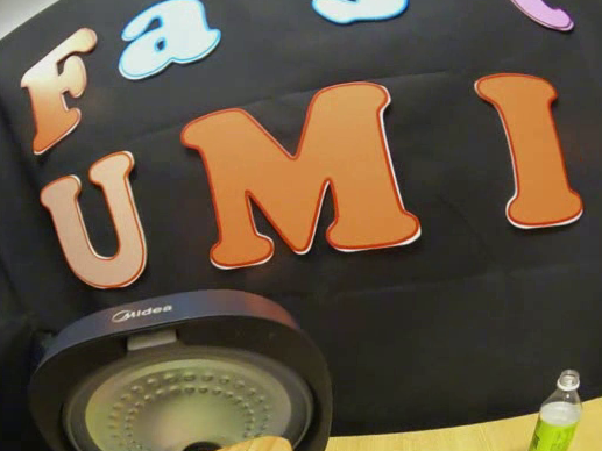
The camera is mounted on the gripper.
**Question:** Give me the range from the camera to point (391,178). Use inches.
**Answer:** 23.5 inches

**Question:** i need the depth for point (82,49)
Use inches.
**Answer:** 28.4 inches

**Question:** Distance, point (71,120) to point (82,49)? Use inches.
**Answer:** 8.9 inches

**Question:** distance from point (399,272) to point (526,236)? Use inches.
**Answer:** 9.7 inches

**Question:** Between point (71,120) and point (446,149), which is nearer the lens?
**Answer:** Point (446,149)

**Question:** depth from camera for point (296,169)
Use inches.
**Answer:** 24.4 inches

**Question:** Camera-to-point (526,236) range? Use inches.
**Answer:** 22.3 inches

